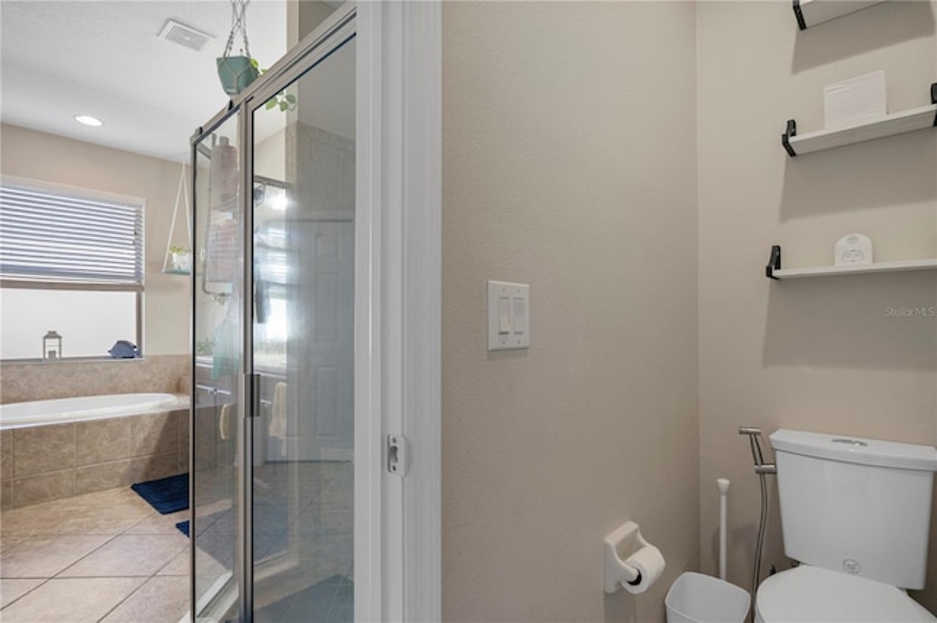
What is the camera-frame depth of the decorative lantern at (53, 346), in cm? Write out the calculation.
Edges: (52, 330), (52, 360)
Real span across the line of sight ≈ 22.6 cm
Apparent span = 360 - 330 = 30 px
Focal length ≈ 490 px
Distance = focal length × real span / apparent span = 490 × 22.6 / 30 = 369.1 cm
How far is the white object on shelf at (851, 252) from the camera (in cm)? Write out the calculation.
Edges: (833, 249), (873, 249)
Real span across the line of sight ≈ 12.0 cm
Apparent span = 873 - 833 = 40 px
Distance = focal length × real span / apparent span = 490 × 12.0 / 40 = 147.0 cm
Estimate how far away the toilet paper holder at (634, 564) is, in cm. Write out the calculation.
Edges: (634, 521), (634, 594)
Real span across the line of sight ≈ 17.3 cm
Apparent span = 594 - 521 = 73 px
Distance = focal length × real span / apparent span = 490 × 17.3 / 73 = 116.1 cm
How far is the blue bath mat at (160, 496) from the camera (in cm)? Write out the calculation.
Edges: (131, 489), (188, 476)
Real span across the line of sight ≈ 38.6 cm
Apparent span = √((188 - 131)² + (489 - 476)²) = 58 px
Distance = focal length × real span / apparent span = 490 × 38.6 / 58 = 326.1 cm
